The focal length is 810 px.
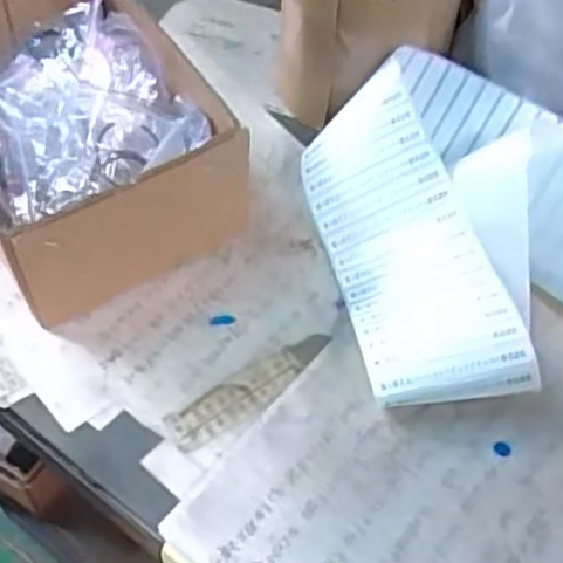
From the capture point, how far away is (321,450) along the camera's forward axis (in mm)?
429

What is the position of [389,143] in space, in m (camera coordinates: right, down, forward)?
(0.064, -0.083, 0.486)

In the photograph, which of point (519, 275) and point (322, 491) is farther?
point (519, 275)

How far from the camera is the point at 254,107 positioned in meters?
0.595

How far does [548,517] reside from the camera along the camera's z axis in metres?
0.410

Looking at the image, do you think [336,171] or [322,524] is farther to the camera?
[336,171]

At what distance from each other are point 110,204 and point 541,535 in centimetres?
27.0

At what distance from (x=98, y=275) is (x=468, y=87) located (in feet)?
0.855

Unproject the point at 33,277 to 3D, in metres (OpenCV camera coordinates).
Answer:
(-0.134, -0.002, 0.433)

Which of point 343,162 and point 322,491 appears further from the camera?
point 343,162

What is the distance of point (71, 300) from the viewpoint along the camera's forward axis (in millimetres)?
459

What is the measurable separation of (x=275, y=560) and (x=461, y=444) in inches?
4.51

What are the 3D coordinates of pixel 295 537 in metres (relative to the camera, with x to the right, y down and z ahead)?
(0.007, 0.126, 0.403)

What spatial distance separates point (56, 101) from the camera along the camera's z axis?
0.481 m

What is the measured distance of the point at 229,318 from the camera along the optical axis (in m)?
0.474

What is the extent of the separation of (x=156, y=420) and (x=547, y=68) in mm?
311

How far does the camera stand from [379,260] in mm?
483

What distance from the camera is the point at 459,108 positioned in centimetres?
52.1

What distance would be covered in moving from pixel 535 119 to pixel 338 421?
220mm

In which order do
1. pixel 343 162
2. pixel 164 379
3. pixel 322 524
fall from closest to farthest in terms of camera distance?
1. pixel 322 524
2. pixel 164 379
3. pixel 343 162

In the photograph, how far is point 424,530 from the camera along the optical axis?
406 mm

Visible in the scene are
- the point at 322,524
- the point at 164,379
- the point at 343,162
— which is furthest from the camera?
the point at 343,162

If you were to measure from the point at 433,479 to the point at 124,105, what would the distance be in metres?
0.280
